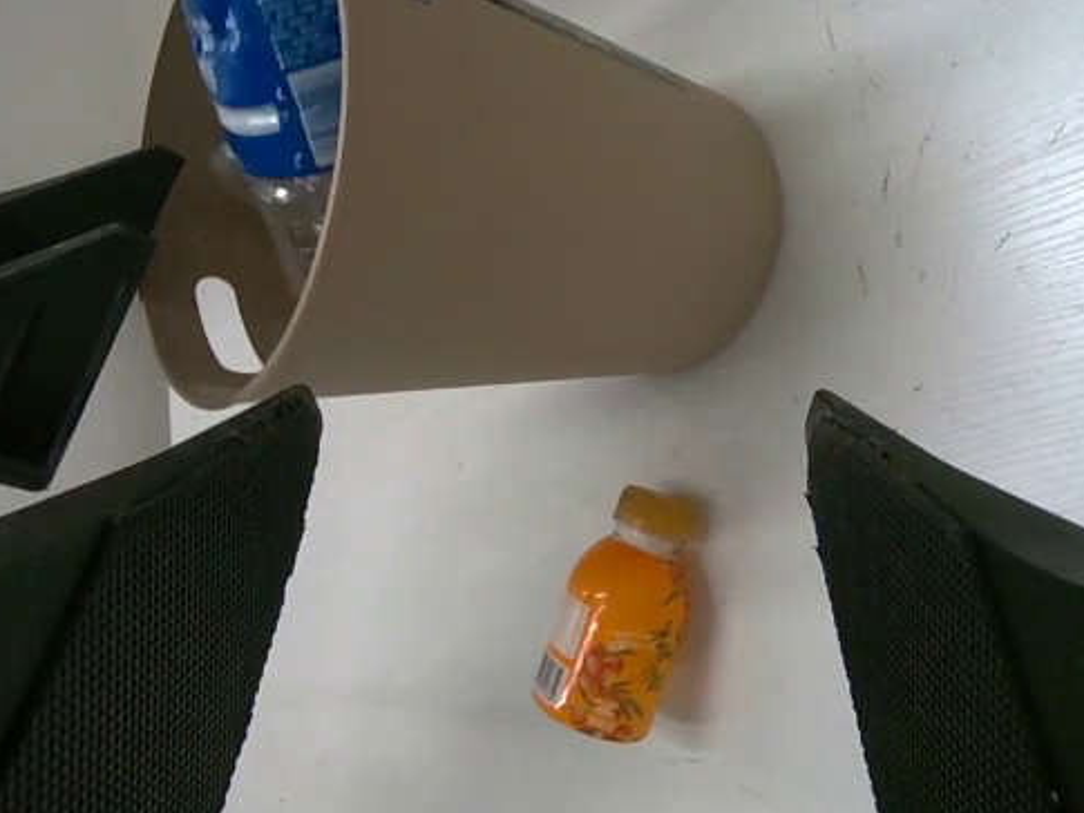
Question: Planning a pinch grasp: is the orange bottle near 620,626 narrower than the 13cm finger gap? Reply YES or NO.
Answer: YES

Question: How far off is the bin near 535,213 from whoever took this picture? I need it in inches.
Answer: Around 12in.

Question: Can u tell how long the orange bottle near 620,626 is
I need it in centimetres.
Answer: About 12cm, I think.

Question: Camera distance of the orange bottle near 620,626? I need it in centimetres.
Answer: I'd say 42cm.

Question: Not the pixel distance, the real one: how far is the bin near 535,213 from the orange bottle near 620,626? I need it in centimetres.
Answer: Close to 22cm.

